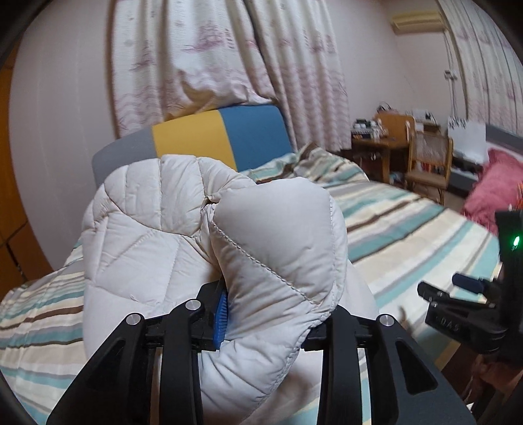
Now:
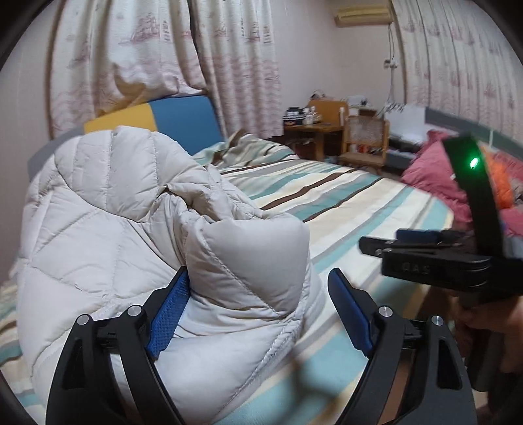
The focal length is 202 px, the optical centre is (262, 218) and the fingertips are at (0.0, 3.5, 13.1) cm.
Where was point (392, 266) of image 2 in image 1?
[434, 318]
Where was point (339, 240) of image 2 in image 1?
[401, 276]
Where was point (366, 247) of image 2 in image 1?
[422, 291]
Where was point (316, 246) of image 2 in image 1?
[381, 281]
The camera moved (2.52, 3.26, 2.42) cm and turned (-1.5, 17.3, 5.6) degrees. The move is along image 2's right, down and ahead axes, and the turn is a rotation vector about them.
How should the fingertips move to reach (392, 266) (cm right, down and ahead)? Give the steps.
Match in image 1: (434, 318)
Lens distortion: too large to triangulate
Estimated depth ≈ 11.8 cm
Right of the camera ≈ 9.2 cm
Down from the camera ≈ 3.4 cm
From the fingertips = (right, down, depth) − fingertips = (9.2, 3.4, 11.8) − (0.0, 3.5, 13.1) = (9.2, -0.1, -1.3) cm
Between the fingers? no
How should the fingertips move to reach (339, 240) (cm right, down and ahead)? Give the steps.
Match in image 1: (401, 276)
Lens distortion: too large to triangulate
Estimated depth ≈ 27.6 cm
Right of the camera ≈ 11.1 cm
Down from the camera ≈ 3.2 cm
From the fingertips = (right, down, depth) − fingertips = (11.1, 3.2, 27.6) − (0.0, 3.5, 13.1) = (11.1, -0.3, 14.5) cm
Between the fingers? no
